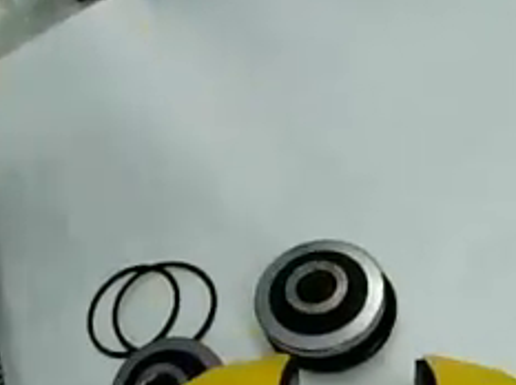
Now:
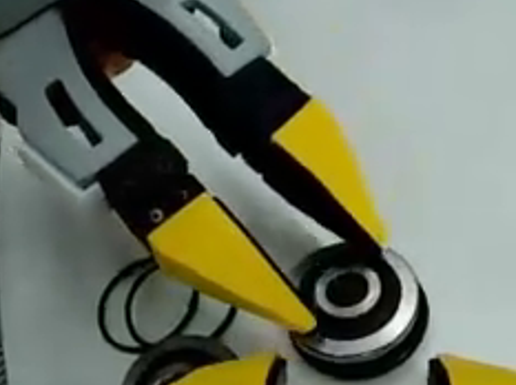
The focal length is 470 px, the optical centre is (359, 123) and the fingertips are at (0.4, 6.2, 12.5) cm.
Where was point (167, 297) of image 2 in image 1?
[152, 302]
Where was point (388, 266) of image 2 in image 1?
[354, 262]
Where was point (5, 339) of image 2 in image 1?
[1, 351]
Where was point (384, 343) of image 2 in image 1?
[351, 337]
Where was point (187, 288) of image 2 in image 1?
[170, 292]
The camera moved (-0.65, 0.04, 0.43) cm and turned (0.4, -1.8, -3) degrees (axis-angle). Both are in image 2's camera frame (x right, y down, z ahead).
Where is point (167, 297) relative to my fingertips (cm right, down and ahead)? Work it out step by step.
Match in image 1: (152, 302)
Lens distortion: too large to triangulate
Estimated depth ≈ 15.7 cm
Right of the camera ≈ -7.2 cm
Down from the camera ≈ 6.5 cm
Offset = (right, down, depth) − fingertips = (-7.2, 6.5, 15.7) − (0.4, 6.2, 12.5) = (-7.6, 0.3, 3.2) cm
Between the fingers? no
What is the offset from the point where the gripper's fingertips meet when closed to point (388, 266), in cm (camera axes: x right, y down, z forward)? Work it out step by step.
Match in image 1: (354, 262)
Lens distortion: too large to triangulate
Estimated depth ≈ 13.5 cm
Right of the camera ≈ 0.9 cm
Down from the camera ≈ 4.3 cm
Offset = (right, down, depth) − fingertips = (0.9, 4.3, 13.5) − (0.4, 6.2, 12.5) = (0.5, -1.9, 1.0) cm
Between the fingers? no
